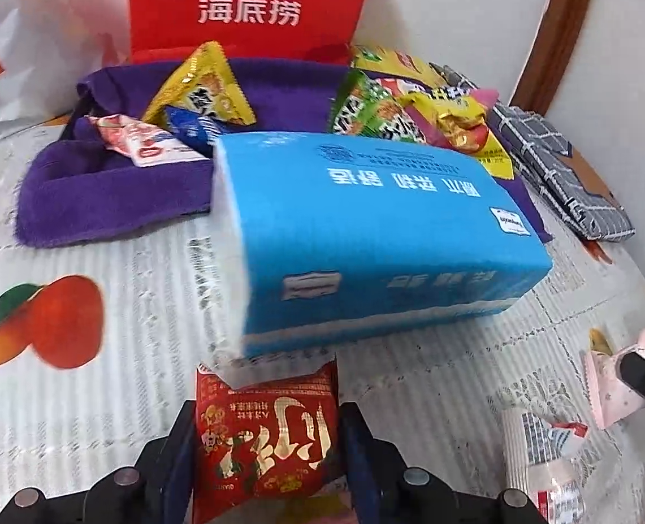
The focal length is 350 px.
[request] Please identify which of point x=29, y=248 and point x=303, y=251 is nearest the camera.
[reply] point x=303, y=251
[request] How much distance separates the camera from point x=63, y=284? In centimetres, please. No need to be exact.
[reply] ~14 centimetres
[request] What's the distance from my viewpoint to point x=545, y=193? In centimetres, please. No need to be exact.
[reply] ~34 centimetres
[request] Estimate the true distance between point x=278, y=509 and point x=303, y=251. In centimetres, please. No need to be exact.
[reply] ~9 centimetres
